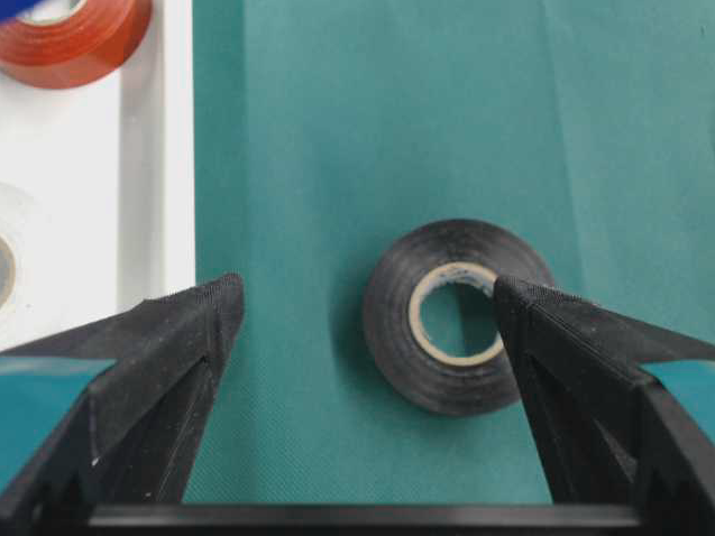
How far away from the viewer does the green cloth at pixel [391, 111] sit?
11.7 in
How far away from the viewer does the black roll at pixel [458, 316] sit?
10.7 in
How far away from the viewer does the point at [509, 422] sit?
10.2 in
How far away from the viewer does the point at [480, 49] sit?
11.9 in
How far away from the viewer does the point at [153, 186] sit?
11.3 in
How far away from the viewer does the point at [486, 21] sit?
12.1 in
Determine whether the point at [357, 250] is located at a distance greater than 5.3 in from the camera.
yes
